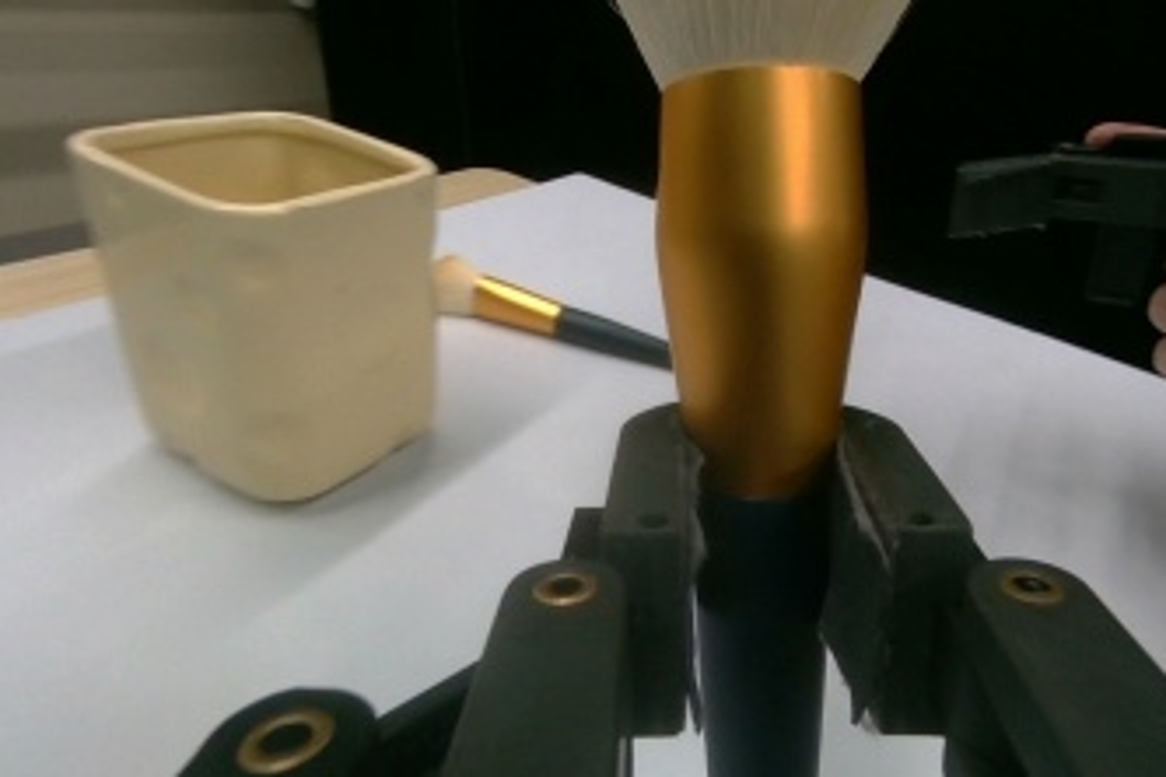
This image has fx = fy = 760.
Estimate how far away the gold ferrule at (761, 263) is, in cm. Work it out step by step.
True size ≈ 4.1 cm
Endpoints: (761, 68), (761, 495)
Size in the image = 495 − 68 = 427 px
Distance = focal length × true size / size in the image = 760 × 4.1 / 427 = 7.3 cm
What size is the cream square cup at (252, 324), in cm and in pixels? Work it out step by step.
True size ≈ 13.3 cm
Endpoints: (252, 113), (252, 495)
Size in the image = 495 − 113 = 382 px
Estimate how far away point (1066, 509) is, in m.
0.349
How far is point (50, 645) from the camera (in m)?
0.204
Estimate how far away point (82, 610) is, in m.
0.215
